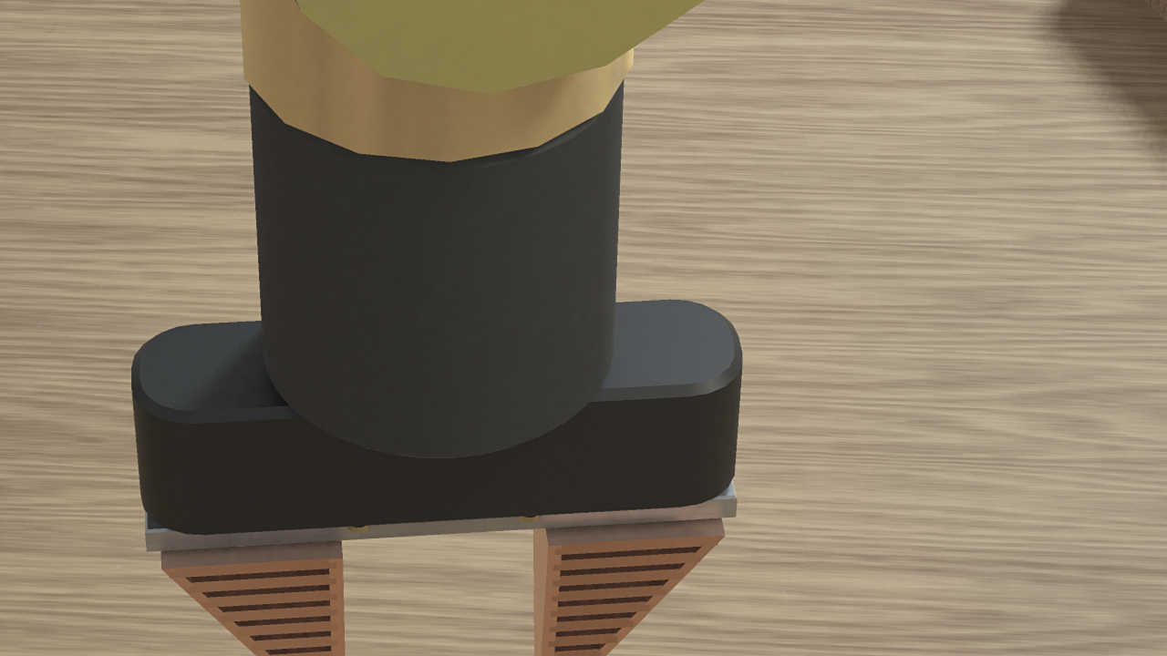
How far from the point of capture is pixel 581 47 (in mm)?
517

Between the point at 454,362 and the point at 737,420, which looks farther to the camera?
the point at 737,420

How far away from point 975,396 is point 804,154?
0.163 meters

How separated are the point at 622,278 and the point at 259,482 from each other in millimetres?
679

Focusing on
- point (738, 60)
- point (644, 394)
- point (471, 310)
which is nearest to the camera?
point (471, 310)

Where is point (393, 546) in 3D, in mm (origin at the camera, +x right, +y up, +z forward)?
(-71, -81, 1167)

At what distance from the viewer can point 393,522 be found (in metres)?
0.618

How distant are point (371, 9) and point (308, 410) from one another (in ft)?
0.380

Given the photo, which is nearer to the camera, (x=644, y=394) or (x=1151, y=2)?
(x=644, y=394)

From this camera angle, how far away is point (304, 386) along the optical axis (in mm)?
586

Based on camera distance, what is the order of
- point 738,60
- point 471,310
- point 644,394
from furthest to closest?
1. point 738,60
2. point 644,394
3. point 471,310

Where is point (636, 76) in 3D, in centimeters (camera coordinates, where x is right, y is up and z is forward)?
(2.3, 11.0, 138.3)

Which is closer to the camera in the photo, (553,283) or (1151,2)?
(553,283)

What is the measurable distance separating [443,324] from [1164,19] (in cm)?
90.7

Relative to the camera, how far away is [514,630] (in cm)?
113.5

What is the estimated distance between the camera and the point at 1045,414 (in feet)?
4.002

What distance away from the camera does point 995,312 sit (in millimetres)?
1265

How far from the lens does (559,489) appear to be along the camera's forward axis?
61.8 centimetres

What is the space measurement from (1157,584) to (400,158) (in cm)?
66.6

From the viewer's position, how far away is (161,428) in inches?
23.60

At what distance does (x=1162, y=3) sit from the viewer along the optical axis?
141.1 centimetres

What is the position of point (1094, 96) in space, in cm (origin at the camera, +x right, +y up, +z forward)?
(22.3, 10.1, 137.2)

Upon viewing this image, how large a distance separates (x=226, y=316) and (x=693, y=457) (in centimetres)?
66.8
